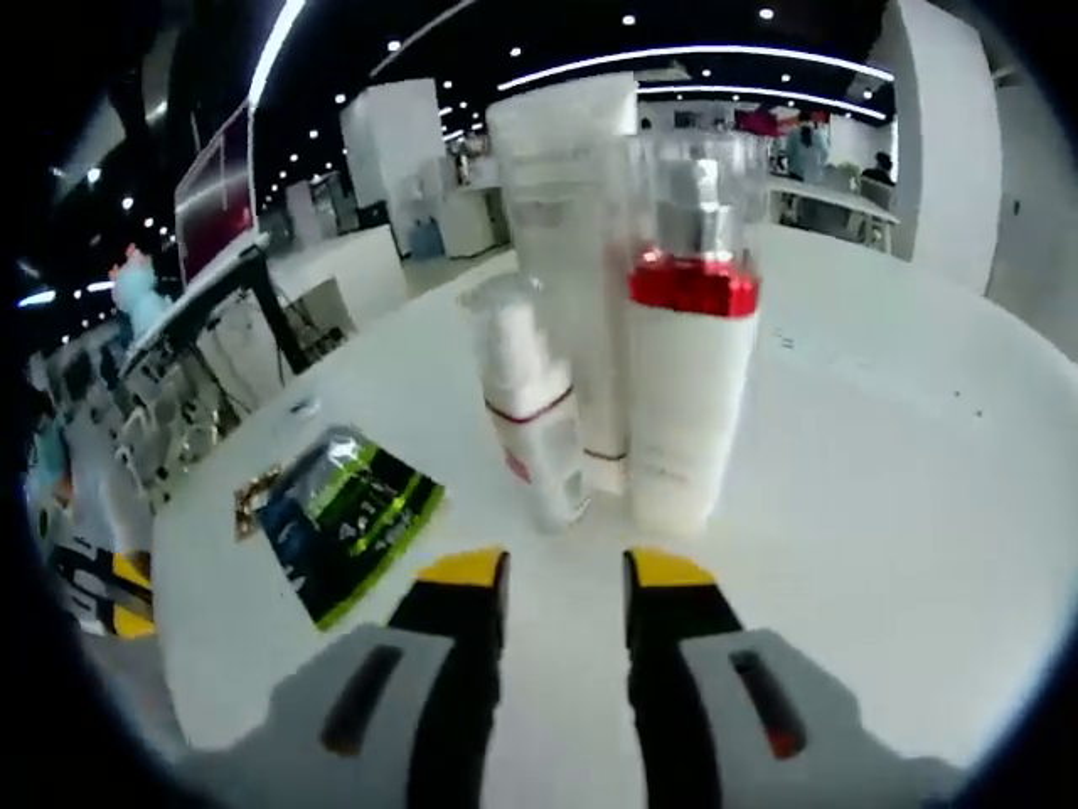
**Please report the distance between the lens and the small bottle at (529, 396). I need it in cm.**
11.8 cm

**Width of the small bottle at (529, 396) greater than 5.4 cm? (Y/N)**
N

